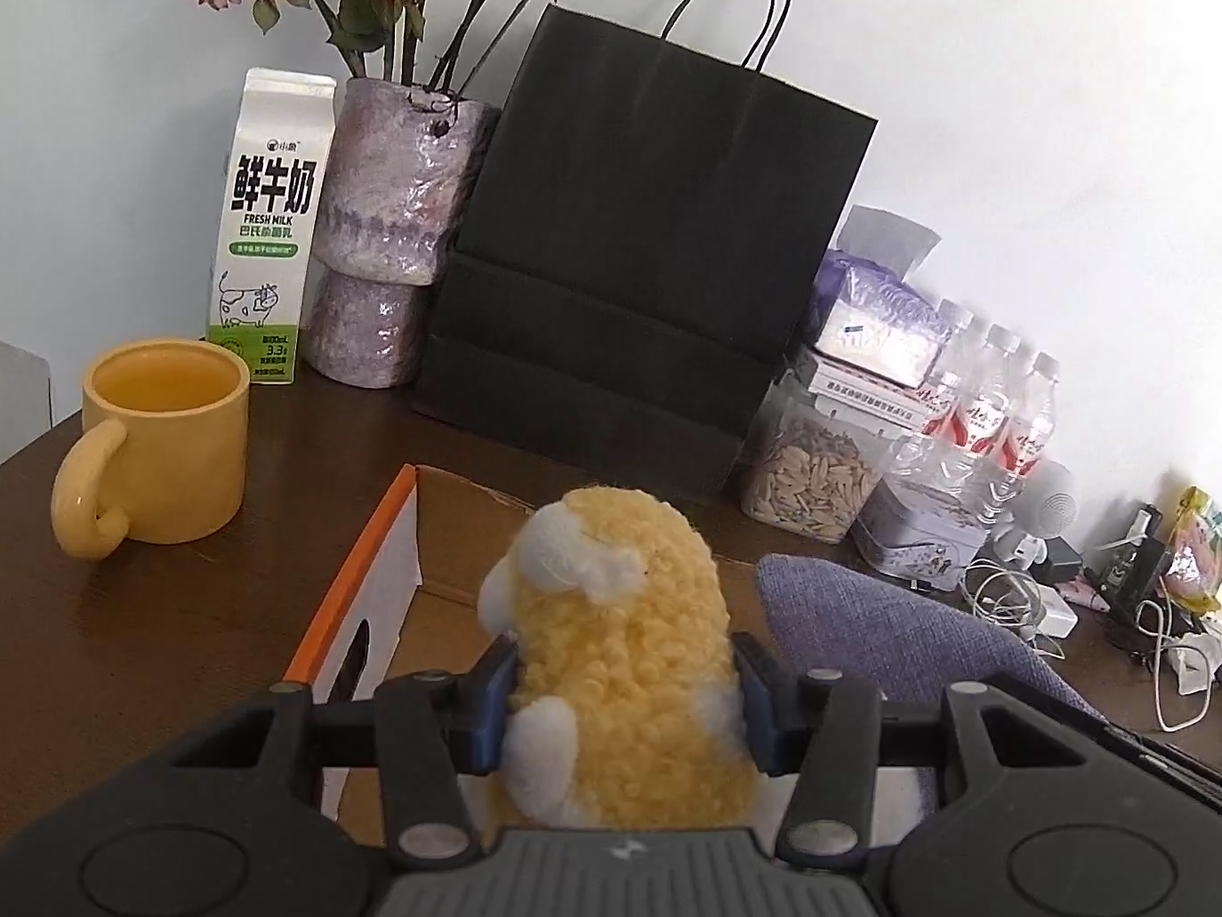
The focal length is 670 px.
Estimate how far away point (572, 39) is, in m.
0.391
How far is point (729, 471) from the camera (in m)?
0.516
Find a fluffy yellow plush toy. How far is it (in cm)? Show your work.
Pixel: (625, 655)
Edge pixels: (516, 676), (732, 648)
Span in pixels = √((732 − 516)² + (676 − 648)²) = 218 px
Actual span ≈ 4.3 cm
Depth = focal length × actual span ÷ span in pixels = 670 × 4.3 ÷ 218 = 13.2 cm
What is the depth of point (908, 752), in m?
0.093
